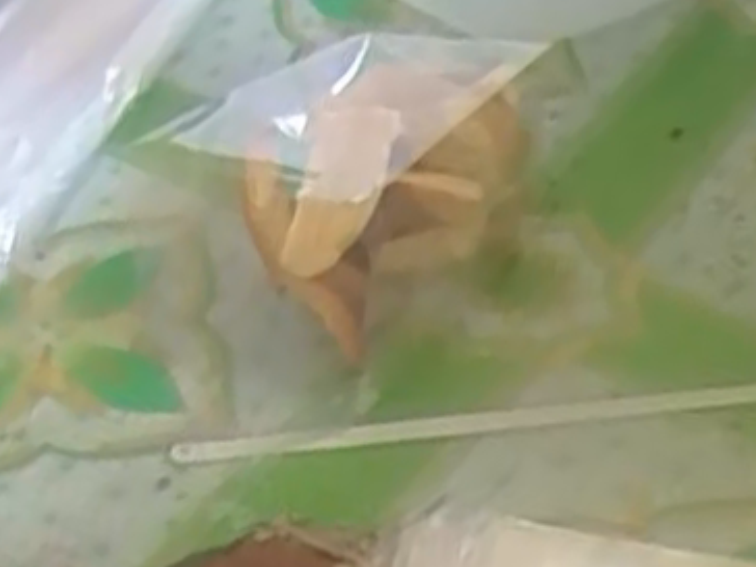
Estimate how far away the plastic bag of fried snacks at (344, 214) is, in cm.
63.3
